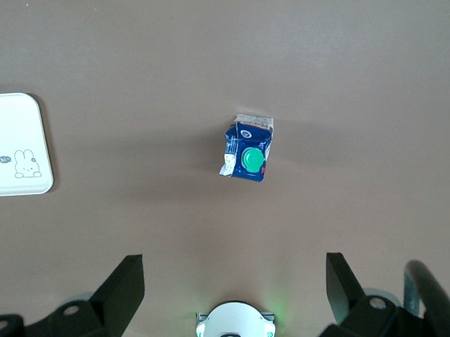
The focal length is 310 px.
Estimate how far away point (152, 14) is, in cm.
60.2
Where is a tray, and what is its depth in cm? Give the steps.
Position in the image: (22, 144)
Edges: (25, 93), (25, 194)
Apparent span = 194 − 93 = 101 px
True span ≈ 22.4 cm
Distance from the camera = focal length × true span ÷ apparent span = 310 × 22.4 ÷ 101 = 68.8 cm
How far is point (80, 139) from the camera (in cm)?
65.8
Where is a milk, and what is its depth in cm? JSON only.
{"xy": [249, 148], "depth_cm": 44.8}
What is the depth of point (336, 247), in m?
0.694
